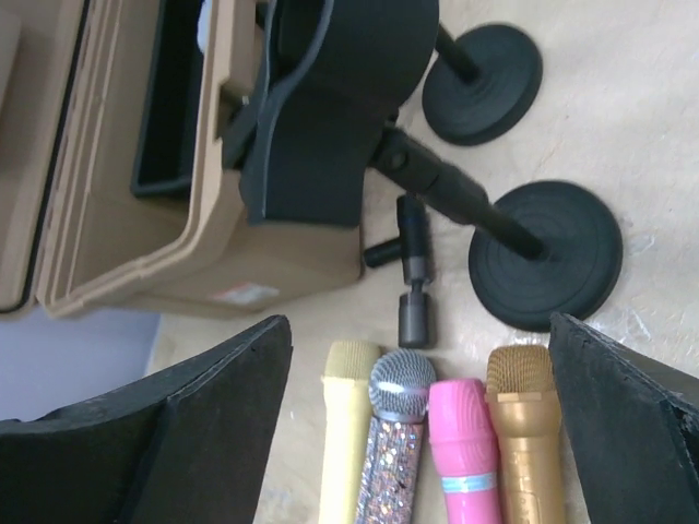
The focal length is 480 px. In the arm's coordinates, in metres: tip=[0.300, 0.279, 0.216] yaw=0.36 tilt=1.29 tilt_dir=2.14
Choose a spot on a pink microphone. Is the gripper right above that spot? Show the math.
Pink microphone: at (462, 439)
Where the gripper would land: (601, 412)
Error right in the image ≈ -0.077 m
Error up in the image ≈ -0.014 m
Image right, in the arm's axes = (cos(yaw), sin(yaw)) = (cos(0.36), sin(0.36)) = (0.936, 0.352)
Image up, in the arm's axes = (-sin(yaw), cos(yaw)) = (-0.352, 0.936)
Move = error right × image right + error up × image up = -0.077 × (0.936, 0.352) + (-0.014) × (-0.352, 0.936) = (-0.067, -0.040) m
Target = tip + move = (0.300, 0.279) + (-0.067, -0.040) = (0.233, 0.239) m
Distance to move = √((-0.067)² + (-0.040)²) = 0.078 m
Lined up (within 0.02 m)? 0.078 ≥ 0.02, so no
